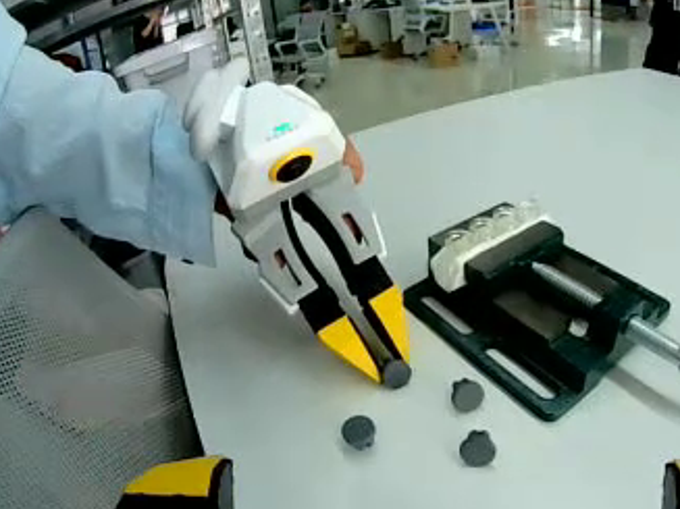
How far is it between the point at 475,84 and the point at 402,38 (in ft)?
5.057

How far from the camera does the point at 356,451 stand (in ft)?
0.746

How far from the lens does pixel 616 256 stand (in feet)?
0.999

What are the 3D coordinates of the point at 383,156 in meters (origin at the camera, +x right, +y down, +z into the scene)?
(0.055, -0.128, 0.565)

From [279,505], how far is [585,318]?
0.677 feet

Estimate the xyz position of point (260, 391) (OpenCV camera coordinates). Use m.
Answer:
(-0.055, 0.090, 0.281)

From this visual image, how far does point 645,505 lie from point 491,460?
0.084m

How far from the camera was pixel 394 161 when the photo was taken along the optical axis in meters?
0.549

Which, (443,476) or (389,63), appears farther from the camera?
(389,63)

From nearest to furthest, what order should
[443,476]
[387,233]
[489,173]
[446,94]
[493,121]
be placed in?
[443,476], [387,233], [489,173], [493,121], [446,94]

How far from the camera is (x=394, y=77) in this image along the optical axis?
3744 millimetres

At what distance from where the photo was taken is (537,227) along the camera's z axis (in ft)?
0.939

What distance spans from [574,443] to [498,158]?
15.05 inches

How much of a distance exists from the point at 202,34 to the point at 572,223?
3.518 ft

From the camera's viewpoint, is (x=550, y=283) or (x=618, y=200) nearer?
(x=550, y=283)

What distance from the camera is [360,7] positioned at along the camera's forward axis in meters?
4.547

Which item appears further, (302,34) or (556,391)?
(302,34)

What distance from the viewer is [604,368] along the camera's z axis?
0.693 ft

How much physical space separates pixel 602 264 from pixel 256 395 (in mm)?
269

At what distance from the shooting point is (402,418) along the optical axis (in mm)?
239

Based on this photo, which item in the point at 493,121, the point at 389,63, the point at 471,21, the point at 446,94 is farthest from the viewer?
the point at 389,63

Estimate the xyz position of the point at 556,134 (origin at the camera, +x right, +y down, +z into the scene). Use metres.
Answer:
(0.291, -0.169, 0.534)

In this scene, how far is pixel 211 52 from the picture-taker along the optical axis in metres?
1.072
